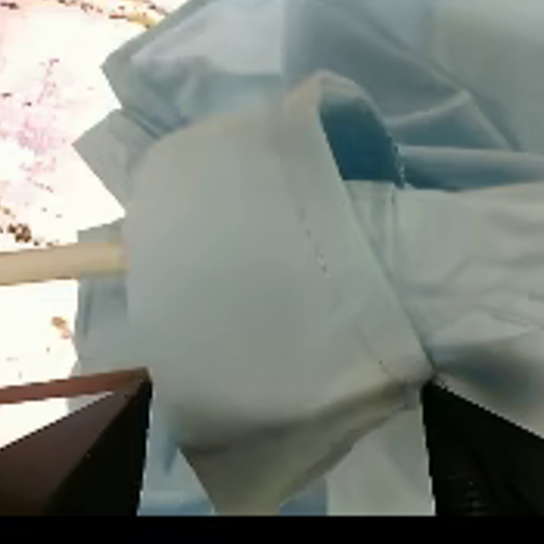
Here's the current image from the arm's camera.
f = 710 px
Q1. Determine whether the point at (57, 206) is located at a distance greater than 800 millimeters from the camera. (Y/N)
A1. N

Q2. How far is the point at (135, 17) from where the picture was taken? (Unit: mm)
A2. 508

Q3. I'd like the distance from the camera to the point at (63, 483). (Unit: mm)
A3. 129

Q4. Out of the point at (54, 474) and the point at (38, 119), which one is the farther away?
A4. point at (38, 119)

